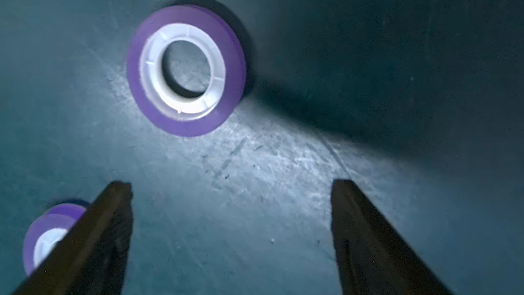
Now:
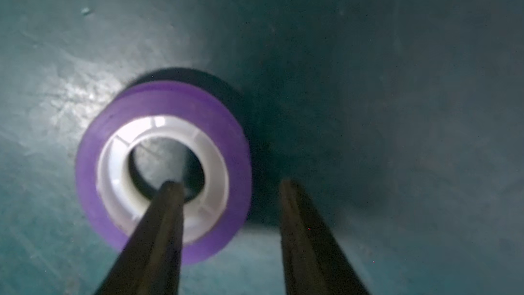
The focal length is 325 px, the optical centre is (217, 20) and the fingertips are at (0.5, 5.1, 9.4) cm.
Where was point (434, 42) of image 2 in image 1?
[460, 57]
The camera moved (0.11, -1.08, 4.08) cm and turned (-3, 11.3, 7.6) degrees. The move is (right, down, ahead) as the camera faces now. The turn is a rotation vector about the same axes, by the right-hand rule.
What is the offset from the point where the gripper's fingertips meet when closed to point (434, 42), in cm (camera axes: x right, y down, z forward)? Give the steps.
In image 1: (460, 57)
Lens distortion: small
Without the rotation = (460, 57) rotated by (3, -11.3, -7.6) degrees = (373, 12)
Shift in x = 373 − 434 = -61 px
Pixels from centre = 373 − 217 = 156 px
Depth = (focal length × move right − pixels from centre × move ahead) / shift = (325 × 0.11 − 156 × 4.08) / (-61) = (35.75 − 636.48) / (-61) = -600.73 / (-61) = 9.8 cm
Right of the camera = (x − centre x) × depth / focal length = (434 − 217) × 9.8 / 325 = 6.5 cm
Down from the camera = (y − centre y) × depth / focal length = (42 − 20) × 9.8 / 325 = 0.7 cm
Offset = (right, down, depth) − fingertips = (6.5, 0.7, 9.8) − (0.5, 5.1, 9.4) = (6.0, -4.4, 0.4) cm
Between the fingers? no
